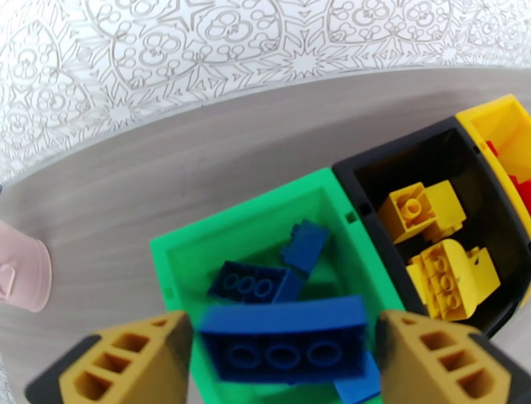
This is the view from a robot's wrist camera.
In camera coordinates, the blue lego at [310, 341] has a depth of 9.6 centimeters.
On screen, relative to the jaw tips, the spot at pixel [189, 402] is lower.
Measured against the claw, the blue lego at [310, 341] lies right.
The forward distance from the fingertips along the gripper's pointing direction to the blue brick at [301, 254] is 7.8 centimeters.
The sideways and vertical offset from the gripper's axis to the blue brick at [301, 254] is 1.3 centimeters to the right and 2.9 centimeters down.
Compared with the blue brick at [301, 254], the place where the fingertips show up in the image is lower.
